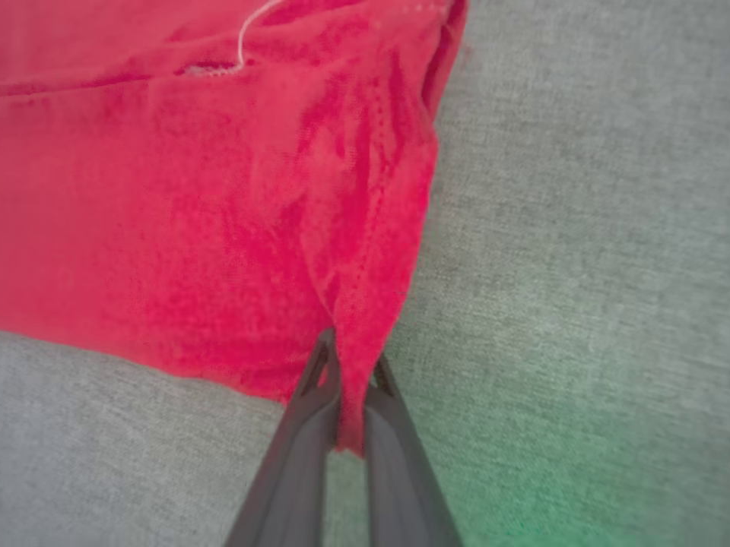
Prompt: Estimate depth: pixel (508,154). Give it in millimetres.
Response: About 106 mm.

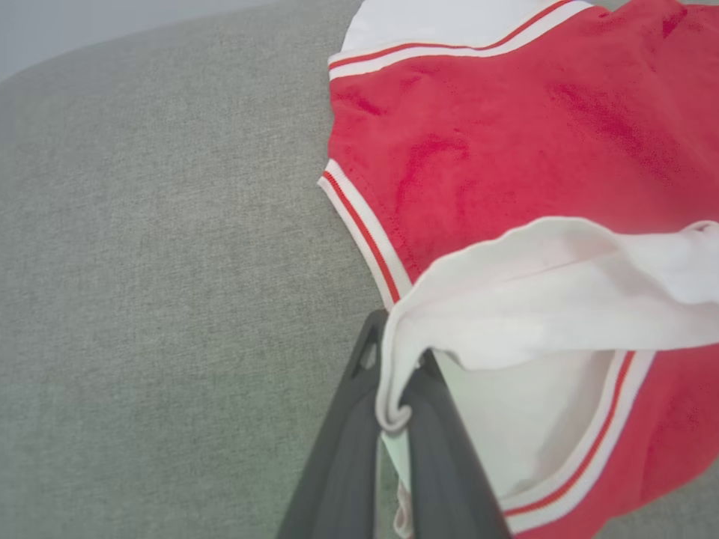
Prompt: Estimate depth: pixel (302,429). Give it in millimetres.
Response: About 158 mm.

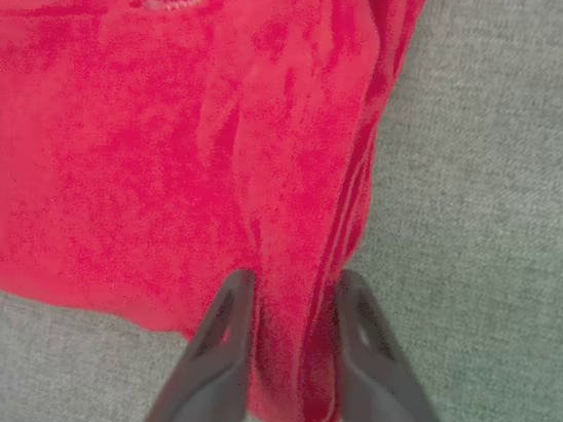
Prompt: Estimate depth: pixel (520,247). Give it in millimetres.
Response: About 123 mm.

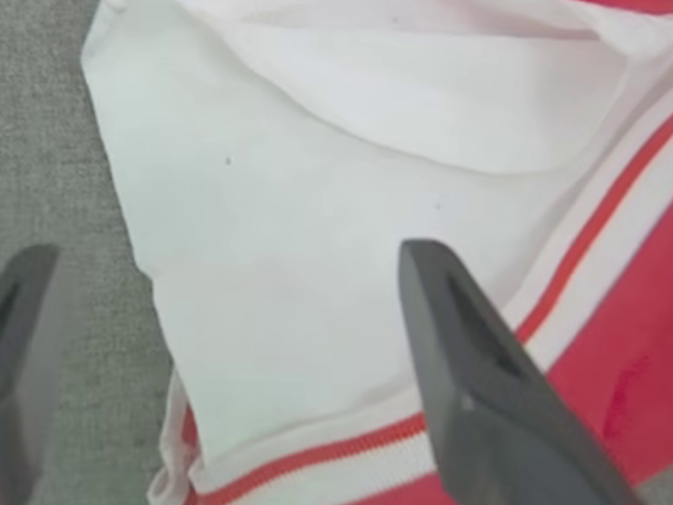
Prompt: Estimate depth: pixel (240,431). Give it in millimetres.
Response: About 171 mm.

